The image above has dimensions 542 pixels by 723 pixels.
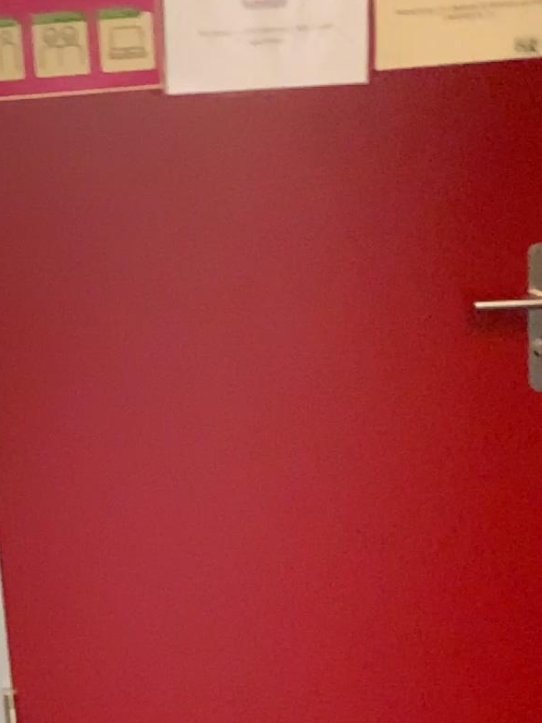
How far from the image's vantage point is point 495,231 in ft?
7.56

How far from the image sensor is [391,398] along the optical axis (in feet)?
7.65

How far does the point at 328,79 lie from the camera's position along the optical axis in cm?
221

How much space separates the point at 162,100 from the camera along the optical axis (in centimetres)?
217

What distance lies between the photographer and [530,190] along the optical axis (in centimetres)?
230

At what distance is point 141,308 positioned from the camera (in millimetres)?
2232

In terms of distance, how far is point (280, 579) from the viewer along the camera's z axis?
236 cm

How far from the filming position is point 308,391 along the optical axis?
2302mm

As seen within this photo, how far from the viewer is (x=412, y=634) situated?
7.94 ft
